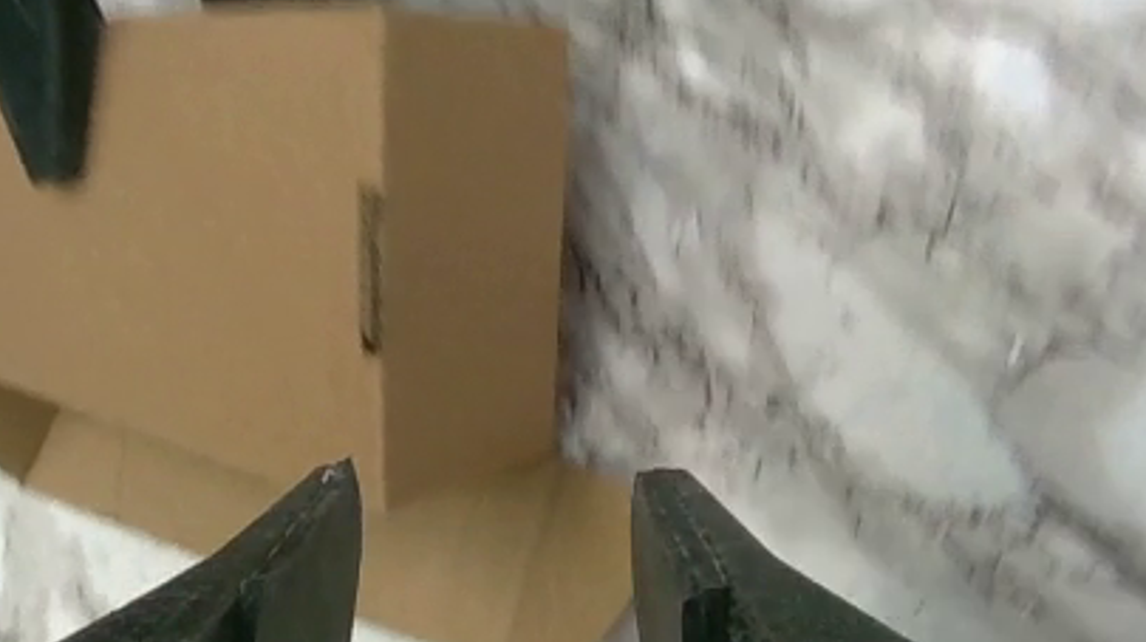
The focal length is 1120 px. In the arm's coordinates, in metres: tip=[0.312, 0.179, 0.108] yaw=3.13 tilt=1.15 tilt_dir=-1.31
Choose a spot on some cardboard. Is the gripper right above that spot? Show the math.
Cardboard: pixel (292, 272)
Spot straight below the gripper: (743, 512)
Error right in the picture ≈ -0.061 m
Error up in the picture ≈ 0.044 m
Picture right, in the arm's axes = (cos(yaw), sin(yaw)) = (cos(3.13), sin(3.13)) = (-1.000, 0.012)
Picture up, in the arm's axes = (-sin(yaw), cos(yaw)) = (-0.012, -1.000)
Move = error right × picture right + error up × picture up = -0.061 × (-1.000, 0.012) + 0.044 × (-0.012, -1.000) = (0.060, -0.045) m
New position = tip + move = (0.312, 0.179) + (0.060, -0.045) = (0.372, 0.134) m
Length of the move = √(0.060² + (-0.045)²) = 0.075 m
Lined up (within 0.02 m)? 0.075 ≥ 0.02, so no
